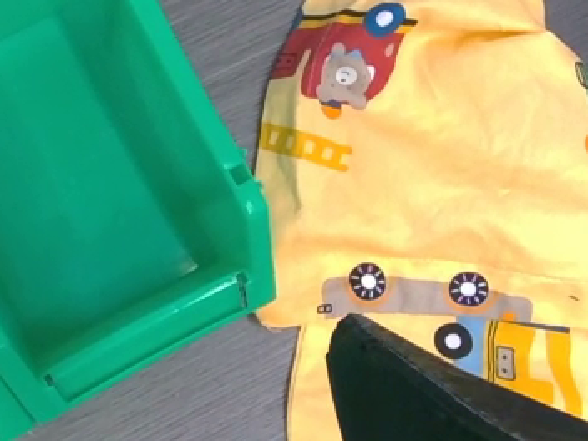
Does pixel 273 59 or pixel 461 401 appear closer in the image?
pixel 461 401

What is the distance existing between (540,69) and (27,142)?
0.779 ft

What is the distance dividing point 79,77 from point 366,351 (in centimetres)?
25.4

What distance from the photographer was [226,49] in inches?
14.34

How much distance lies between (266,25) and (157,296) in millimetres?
149

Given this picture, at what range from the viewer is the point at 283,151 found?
1.158ft

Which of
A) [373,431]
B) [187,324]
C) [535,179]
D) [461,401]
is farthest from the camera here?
[535,179]

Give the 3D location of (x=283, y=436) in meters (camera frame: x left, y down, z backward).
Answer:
(0.006, 0.106, -0.357)

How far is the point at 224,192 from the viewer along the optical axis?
0.289m

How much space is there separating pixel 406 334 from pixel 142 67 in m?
0.184

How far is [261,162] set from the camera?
35.9cm

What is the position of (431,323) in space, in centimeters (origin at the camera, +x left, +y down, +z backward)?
(-6.5, 5.1, -37.7)

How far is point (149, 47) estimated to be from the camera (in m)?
0.281

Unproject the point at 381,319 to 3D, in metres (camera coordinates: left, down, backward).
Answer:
(-0.041, 0.049, -0.372)

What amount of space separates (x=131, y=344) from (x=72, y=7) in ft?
0.533

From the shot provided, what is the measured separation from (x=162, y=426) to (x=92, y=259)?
0.286 feet

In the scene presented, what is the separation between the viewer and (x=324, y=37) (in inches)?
13.82

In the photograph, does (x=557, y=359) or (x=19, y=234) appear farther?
(x=557, y=359)

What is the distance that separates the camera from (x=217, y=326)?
32.1cm

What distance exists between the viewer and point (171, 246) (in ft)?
1.136

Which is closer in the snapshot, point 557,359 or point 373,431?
point 373,431

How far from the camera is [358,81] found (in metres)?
0.356

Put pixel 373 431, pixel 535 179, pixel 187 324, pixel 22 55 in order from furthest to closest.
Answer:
pixel 535 179
pixel 22 55
pixel 187 324
pixel 373 431
